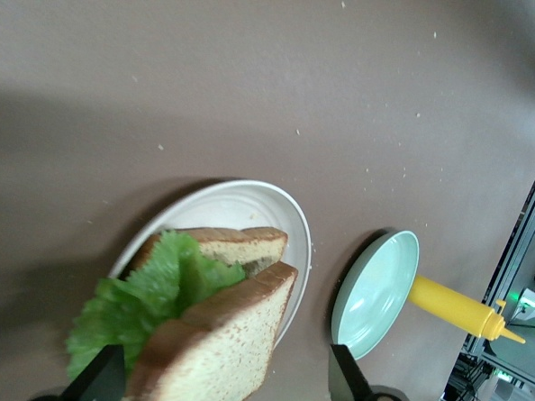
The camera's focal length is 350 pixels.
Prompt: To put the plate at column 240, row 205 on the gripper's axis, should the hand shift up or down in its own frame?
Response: Move the gripper up.

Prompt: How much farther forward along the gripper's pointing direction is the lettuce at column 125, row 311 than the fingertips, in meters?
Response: The lettuce at column 125, row 311 is 0.034 meters ahead.

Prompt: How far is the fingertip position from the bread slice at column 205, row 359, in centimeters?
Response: My estimate: 1.3 centimeters.

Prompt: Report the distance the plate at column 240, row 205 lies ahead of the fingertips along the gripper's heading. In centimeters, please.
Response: About 11.9 centimeters.

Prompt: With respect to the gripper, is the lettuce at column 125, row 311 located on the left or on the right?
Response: Left!

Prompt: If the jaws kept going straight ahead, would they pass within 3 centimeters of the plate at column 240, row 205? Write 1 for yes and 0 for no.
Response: 0

